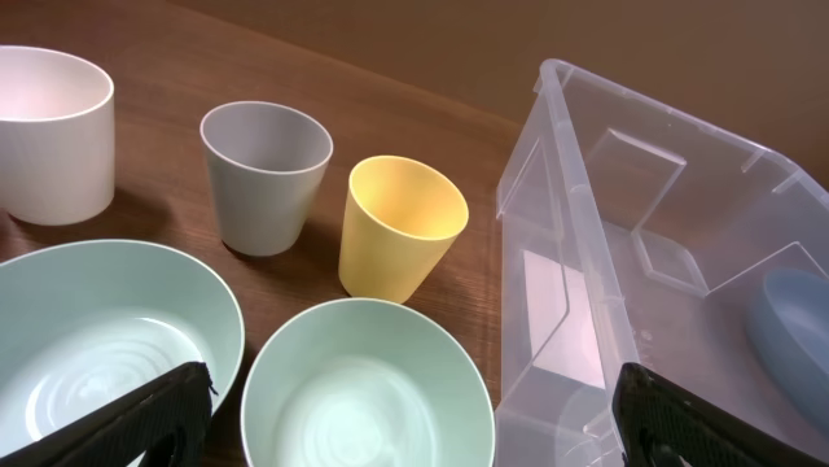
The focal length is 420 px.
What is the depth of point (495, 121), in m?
0.586
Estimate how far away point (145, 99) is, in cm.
37.7
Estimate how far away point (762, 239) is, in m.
0.404
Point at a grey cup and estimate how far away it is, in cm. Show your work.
Location: (268, 147)
Edges: (260, 101), (286, 248)
Size in pixels = √((286 - 260)² + (248 - 101)²) = 149 px
Actual size ≈ 9.9 cm
Distance = focal length · actual size / size in pixels = 420 · 9.9 / 149 = 27.9 cm
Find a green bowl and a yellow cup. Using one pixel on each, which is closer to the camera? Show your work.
Green bowl: pixel (367, 397), depth ≈ 24.2 cm
Yellow cup: pixel (407, 212), depth ≈ 30.1 cm
Comparison: 24.2 < 30.1
Closer to the camera: green bowl
